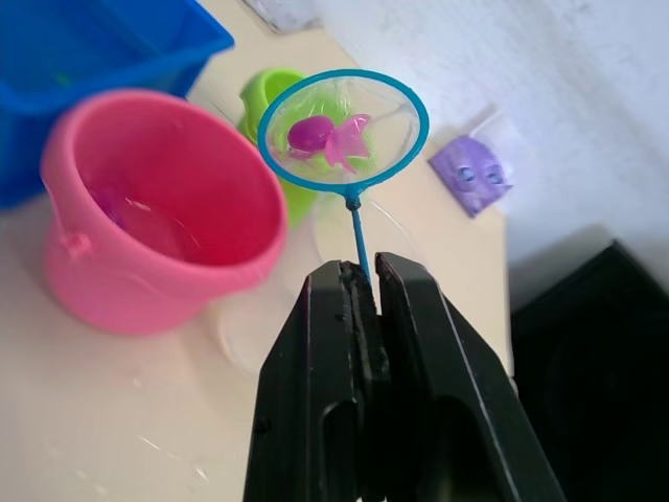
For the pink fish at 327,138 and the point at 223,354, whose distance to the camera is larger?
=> The point at 223,354
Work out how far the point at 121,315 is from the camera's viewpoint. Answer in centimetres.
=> 21.4 centimetres
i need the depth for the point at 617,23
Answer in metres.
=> 0.608 metres
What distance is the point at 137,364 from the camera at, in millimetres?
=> 232 millimetres
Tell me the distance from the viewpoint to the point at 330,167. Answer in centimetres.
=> 19.3 centimetres
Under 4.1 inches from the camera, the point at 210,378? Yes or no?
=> No
